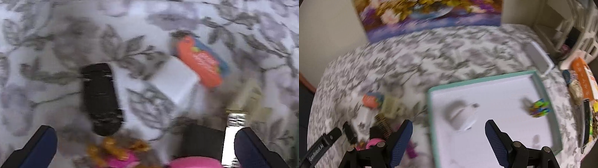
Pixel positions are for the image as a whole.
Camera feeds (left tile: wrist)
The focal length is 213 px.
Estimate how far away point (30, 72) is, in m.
0.231
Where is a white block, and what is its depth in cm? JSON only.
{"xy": [176, 79], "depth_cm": 22.0}
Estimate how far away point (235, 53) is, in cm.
27.2
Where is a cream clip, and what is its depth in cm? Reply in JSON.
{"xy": [247, 98], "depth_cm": 21.4}
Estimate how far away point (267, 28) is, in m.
0.289
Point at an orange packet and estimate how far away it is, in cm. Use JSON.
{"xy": [200, 58], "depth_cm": 24.0}
